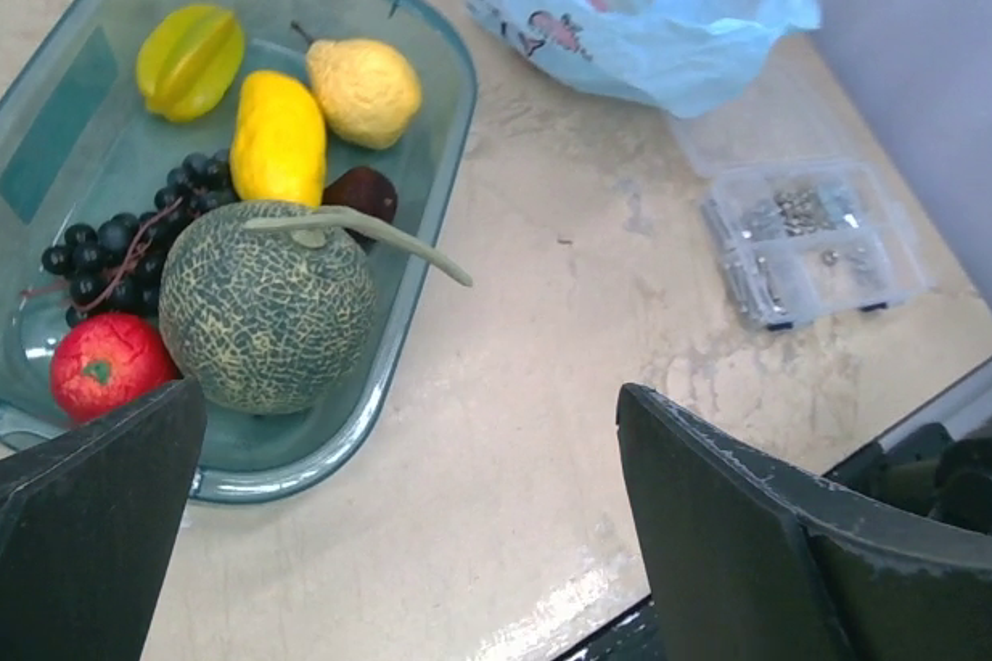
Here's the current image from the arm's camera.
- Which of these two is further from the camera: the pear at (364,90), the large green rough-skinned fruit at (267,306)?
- The pear.
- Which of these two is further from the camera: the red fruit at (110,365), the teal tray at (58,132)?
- The teal tray.
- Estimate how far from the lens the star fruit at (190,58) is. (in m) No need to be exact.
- Roughly 0.46 m from the viewpoint.
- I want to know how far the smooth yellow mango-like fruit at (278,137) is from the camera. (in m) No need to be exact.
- It's about 0.45 m away.
